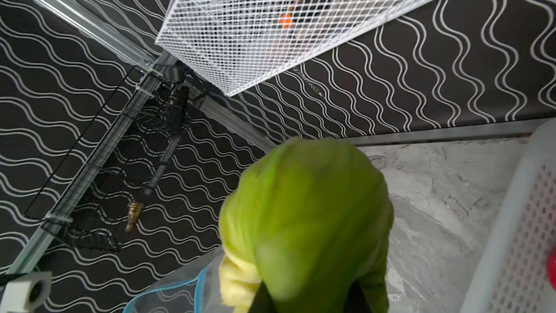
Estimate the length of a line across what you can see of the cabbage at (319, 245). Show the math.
Physical size ≈ 5.9 cm
Endpoints: (223, 243), (387, 247)
Size in the image = √((387 − 223)² + (247 − 243)²) = 164 px
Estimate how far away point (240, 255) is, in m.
0.08
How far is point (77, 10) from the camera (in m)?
0.52
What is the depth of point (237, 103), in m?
0.68
